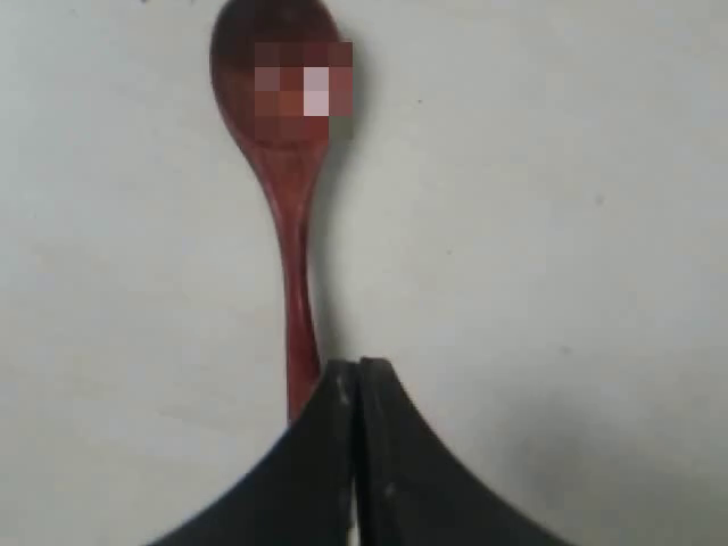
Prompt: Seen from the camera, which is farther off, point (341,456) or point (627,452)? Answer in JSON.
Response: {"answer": "point (627,452)"}

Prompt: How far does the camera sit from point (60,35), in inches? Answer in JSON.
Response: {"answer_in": 7}

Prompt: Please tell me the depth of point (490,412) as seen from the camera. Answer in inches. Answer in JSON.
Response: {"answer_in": 8}

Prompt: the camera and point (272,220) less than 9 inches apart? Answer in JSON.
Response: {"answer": true}

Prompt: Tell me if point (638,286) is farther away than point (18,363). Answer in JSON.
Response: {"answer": true}

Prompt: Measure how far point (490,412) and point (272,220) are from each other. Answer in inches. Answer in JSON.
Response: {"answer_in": 4}

